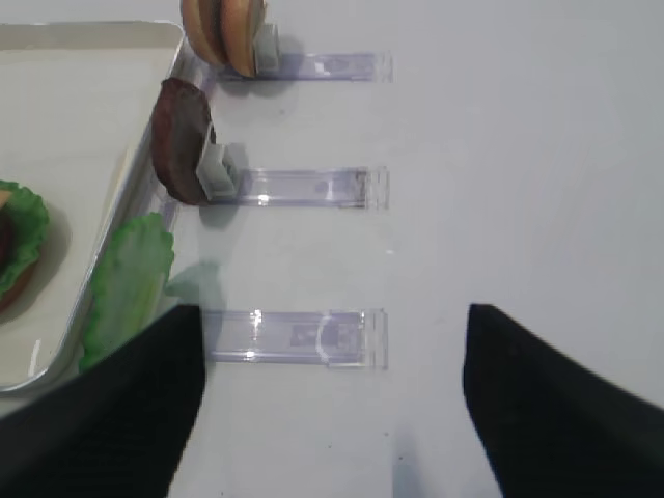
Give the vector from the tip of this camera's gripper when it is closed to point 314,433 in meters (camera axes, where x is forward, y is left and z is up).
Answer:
(0.175, 0.011, -0.092)

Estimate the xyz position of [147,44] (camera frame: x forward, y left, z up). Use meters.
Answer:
(0.518, 0.190, 0.192)

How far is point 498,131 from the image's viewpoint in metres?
0.423

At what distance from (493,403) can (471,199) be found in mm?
296

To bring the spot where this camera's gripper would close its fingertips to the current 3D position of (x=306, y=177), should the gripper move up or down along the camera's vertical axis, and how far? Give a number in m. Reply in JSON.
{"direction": "up", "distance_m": 0.070}

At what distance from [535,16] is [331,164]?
0.274 m

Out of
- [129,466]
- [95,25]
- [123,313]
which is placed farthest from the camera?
[95,25]

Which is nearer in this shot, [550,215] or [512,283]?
[512,283]

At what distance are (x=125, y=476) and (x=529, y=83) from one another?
1.506ft

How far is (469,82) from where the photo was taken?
0.459m

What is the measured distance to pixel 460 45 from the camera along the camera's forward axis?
1.609 ft

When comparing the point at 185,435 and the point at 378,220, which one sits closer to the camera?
the point at 185,435

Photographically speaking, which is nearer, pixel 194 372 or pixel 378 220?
pixel 194 372

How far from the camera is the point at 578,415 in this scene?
0.237 feet

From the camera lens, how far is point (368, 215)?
38.3 centimetres

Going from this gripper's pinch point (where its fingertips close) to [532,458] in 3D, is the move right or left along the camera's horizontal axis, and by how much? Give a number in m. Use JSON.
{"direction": "right", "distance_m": 0.034}

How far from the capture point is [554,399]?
0.078 metres

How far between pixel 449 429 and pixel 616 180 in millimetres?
232

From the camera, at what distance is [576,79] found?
452 millimetres

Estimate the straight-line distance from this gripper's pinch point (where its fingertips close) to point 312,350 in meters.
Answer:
0.210

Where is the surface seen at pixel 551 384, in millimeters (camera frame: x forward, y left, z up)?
(82, -35, -24)

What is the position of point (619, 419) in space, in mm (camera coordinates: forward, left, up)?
(70, -39, -26)

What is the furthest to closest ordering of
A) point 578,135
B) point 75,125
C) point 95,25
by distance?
1. point 95,25
2. point 75,125
3. point 578,135

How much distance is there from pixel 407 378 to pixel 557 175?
201 mm

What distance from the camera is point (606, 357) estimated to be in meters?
0.312

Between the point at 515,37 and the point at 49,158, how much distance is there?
17.28 inches

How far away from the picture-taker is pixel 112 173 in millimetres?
423
